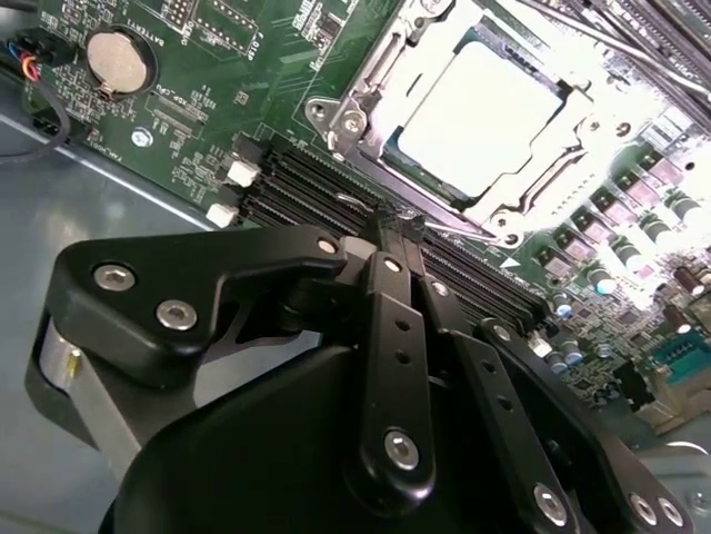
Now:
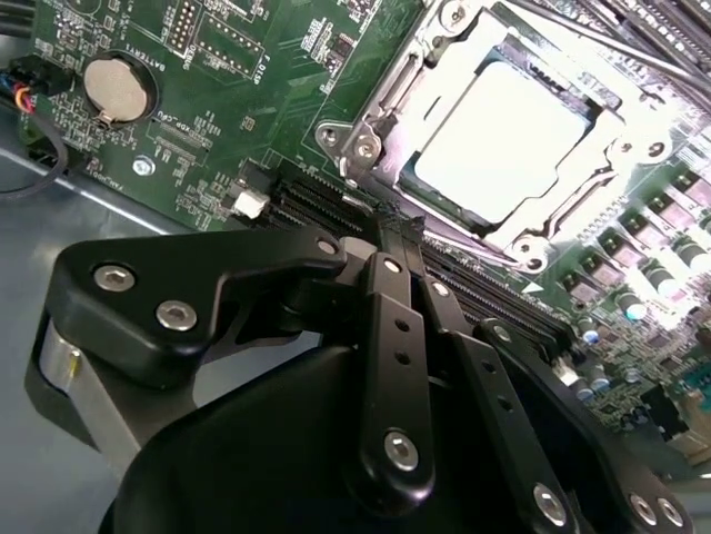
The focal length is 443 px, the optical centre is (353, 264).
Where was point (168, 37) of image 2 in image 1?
[167, 13]
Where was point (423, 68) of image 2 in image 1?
[405, 47]
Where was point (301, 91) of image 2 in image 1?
[292, 68]
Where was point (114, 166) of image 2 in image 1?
[114, 137]
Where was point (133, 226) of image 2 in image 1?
[131, 195]
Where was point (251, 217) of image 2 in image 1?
[243, 186]
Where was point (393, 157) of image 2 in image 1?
[378, 131]
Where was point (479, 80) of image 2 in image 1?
[457, 59]
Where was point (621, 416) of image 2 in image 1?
[595, 392]
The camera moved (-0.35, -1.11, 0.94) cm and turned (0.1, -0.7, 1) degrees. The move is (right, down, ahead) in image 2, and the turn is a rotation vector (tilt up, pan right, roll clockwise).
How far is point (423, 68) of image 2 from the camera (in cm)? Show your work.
Match in image 1: (405, 47)
Lens distortion: small
Without the rotation = (405, 47) rotated by (-0.1, 0.7, -1) degrees = (407, 47)
Shift in y = 47 - 68 = -21 px
Pixels from centre = 47 - 264 = -217 px
Depth = (focal length * move down - pixels from centre * move ahead) / shift = (443 * (-1.11) - (-217) * 0.94) / (-21) = (-491.73 - (-203.98)) / (-21) = -287.75 / (-21) = 13.7 cm
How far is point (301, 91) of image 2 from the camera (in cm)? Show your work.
Match in image 1: (292, 68)
Lens distortion: small
Without the rotation = (292, 68) rotated by (-0.1, 0.7, -1) degrees = (294, 70)
Shift in y = 70 - 91 = -21 px
Pixels from centre = 70 - 264 = -194 px
Depth = (focal length * move down - pixels from centre * move ahead) / shift = (443 * (-1.11) - (-194) * 0.94) / (-21) = (-491.73 - (-182.36)) / (-21) = -309.37 / (-21) = 14.7 cm
